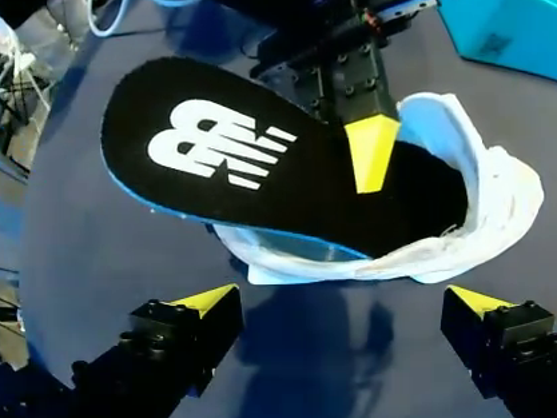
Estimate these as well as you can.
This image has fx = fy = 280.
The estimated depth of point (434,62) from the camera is 280 mm.
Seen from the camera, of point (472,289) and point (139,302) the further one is point (139,302).
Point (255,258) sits 161 mm from the camera.
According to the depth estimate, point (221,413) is 214 mm from the camera.
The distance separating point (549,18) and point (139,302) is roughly 571 mm.
